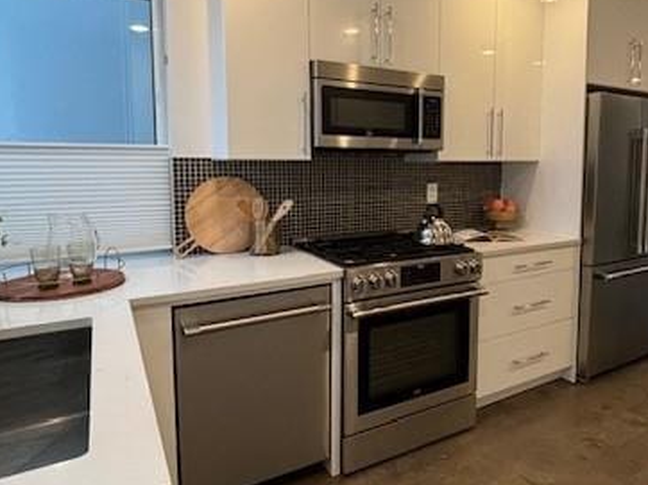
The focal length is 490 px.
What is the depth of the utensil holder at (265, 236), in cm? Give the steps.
Edges: (264, 221), (264, 256)
Physical size ~ 15.7 cm
Size in pixels = 256 - 221 = 35 px
Depth = focal length * physical size / size in pixels = 490 * 15.7 / 35 = 219.8 cm
